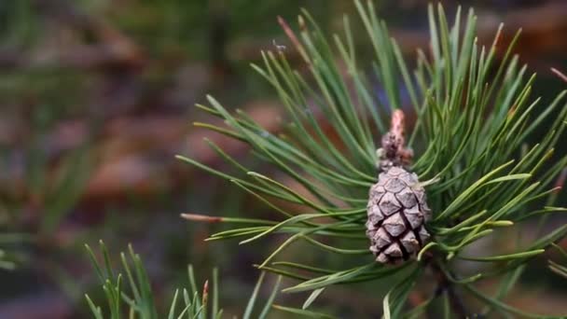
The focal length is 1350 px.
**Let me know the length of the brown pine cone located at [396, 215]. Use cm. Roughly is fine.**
4 cm

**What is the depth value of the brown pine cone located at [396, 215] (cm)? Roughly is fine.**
54 cm

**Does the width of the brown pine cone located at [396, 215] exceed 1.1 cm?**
yes

